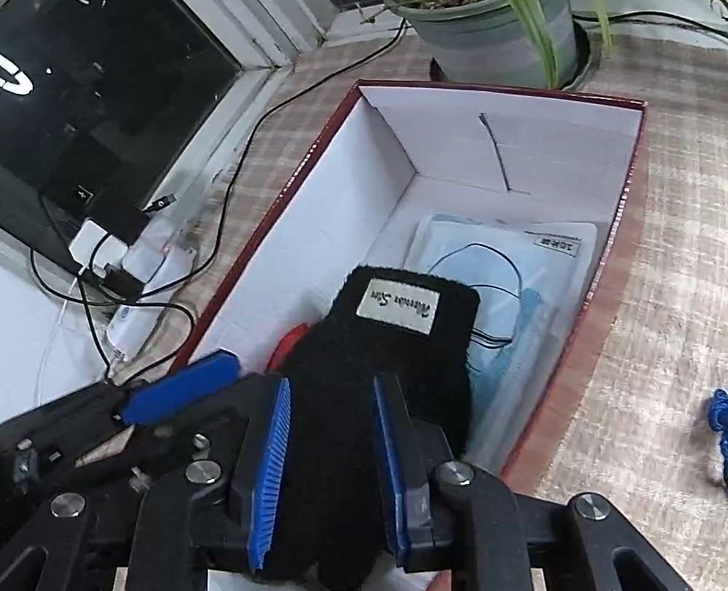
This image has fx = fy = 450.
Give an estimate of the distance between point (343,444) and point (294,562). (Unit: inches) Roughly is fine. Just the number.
3
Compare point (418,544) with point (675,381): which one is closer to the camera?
point (418,544)
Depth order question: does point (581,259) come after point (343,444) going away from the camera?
Yep
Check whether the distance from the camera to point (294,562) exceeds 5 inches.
Yep
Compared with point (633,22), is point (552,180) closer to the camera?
Yep
